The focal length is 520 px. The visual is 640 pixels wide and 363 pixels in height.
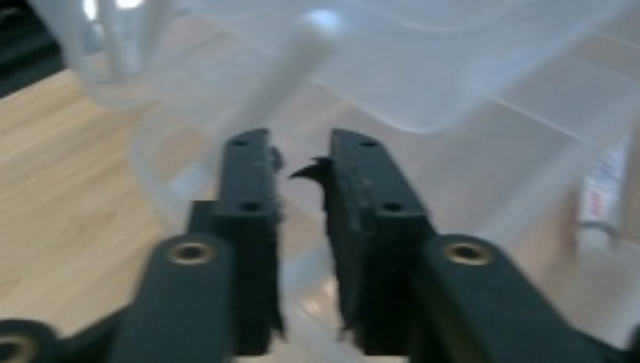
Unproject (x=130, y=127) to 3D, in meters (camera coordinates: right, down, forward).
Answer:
(-0.142, -0.040, 0.374)

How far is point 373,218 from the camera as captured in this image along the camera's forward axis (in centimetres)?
8.3

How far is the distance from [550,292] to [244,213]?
24.8 cm

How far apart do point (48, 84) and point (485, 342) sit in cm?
44.3

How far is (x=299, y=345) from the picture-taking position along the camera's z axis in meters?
0.256

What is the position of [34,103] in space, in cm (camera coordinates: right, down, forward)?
(-23.1, -6.3, 39.6)

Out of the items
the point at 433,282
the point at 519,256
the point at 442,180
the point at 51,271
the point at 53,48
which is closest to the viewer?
the point at 433,282

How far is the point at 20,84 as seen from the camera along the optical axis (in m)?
1.542

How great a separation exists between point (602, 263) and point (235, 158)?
10.50 inches

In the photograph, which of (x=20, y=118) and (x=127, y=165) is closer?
(x=127, y=165)

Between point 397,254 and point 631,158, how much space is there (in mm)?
343

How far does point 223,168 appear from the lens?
100 millimetres

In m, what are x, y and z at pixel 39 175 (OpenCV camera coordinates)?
(-0.193, -0.004, 0.336)

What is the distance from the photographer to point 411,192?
0.090m

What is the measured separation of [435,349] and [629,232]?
29.1 centimetres

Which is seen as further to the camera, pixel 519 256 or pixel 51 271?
pixel 519 256

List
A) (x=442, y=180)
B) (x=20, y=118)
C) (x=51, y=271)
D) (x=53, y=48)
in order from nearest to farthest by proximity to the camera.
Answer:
(x=51, y=271) < (x=442, y=180) < (x=20, y=118) < (x=53, y=48)

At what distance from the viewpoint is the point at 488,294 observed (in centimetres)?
6.9

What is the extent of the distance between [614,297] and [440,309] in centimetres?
25.8

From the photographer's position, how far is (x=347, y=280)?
92 mm

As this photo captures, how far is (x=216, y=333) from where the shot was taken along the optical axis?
0.196 ft

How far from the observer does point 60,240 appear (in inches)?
11.73

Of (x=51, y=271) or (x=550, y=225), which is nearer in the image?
(x=51, y=271)
